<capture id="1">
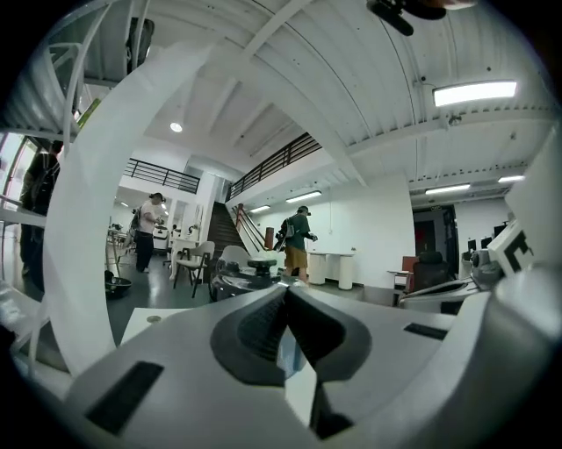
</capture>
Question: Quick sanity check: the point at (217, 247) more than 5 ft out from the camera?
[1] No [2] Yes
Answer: [2] Yes

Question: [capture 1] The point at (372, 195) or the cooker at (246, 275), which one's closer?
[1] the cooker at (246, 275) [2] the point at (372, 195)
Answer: [1] the cooker at (246, 275)

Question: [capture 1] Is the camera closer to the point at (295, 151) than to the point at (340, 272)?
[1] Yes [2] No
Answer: [2] No

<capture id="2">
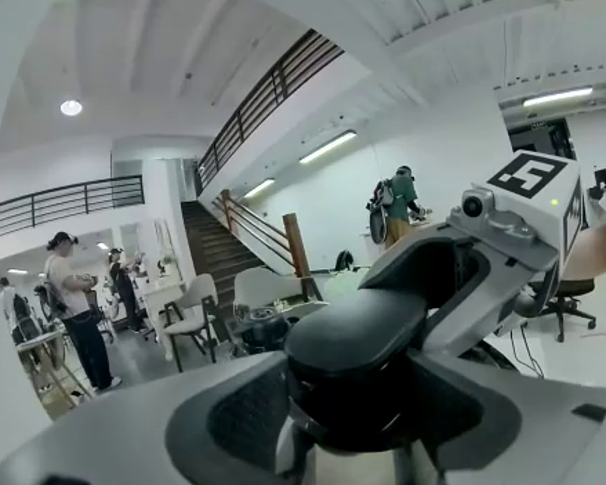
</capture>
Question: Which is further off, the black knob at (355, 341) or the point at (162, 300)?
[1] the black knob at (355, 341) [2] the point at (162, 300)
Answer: [2] the point at (162, 300)

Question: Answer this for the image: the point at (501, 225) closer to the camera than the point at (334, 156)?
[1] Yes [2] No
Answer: [1] Yes

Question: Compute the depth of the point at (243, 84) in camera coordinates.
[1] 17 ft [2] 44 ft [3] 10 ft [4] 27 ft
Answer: [1] 17 ft

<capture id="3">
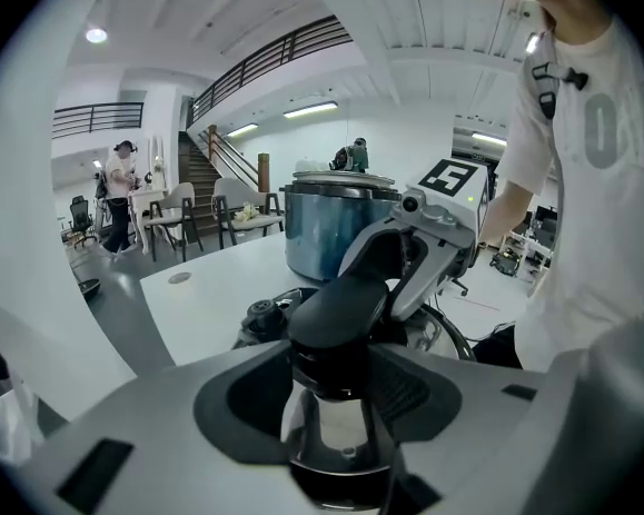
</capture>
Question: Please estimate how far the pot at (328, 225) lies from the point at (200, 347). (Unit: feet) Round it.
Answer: 1 ft.

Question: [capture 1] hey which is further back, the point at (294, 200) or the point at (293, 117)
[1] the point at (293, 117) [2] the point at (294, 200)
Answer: [2] the point at (294, 200)

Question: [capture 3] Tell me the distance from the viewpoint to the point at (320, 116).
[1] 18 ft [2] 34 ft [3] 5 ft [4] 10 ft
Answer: [4] 10 ft

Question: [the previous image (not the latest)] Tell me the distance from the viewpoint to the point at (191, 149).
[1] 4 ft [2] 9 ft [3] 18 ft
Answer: [3] 18 ft

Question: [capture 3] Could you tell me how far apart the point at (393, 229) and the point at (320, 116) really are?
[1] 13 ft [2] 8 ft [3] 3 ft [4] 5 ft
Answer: [1] 13 ft

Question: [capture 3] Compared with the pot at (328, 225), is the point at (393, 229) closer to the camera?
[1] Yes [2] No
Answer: [1] Yes

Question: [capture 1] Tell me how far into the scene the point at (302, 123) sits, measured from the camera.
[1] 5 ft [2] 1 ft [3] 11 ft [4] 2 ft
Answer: [1] 5 ft

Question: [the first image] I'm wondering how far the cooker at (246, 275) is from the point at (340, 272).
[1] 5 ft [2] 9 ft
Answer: [2] 9 ft

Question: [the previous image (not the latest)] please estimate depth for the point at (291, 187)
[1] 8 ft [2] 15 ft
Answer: [2] 15 ft

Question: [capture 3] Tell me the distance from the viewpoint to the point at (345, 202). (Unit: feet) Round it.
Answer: 1 ft.

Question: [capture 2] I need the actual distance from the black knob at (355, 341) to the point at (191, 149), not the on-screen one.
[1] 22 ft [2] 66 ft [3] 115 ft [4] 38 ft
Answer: [1] 22 ft

